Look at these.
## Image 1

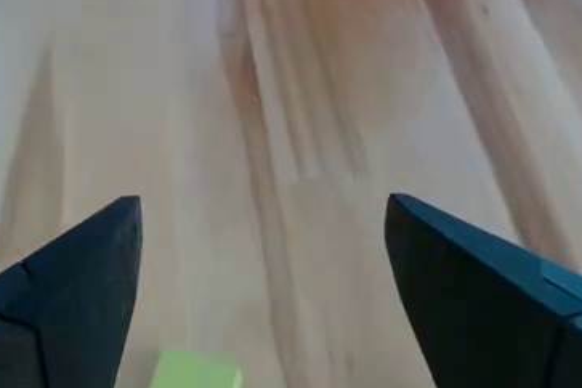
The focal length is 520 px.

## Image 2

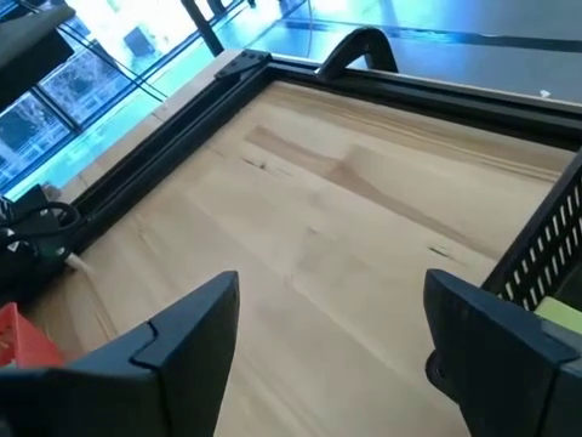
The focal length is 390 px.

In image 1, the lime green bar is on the left.
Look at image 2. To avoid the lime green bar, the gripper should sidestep left.
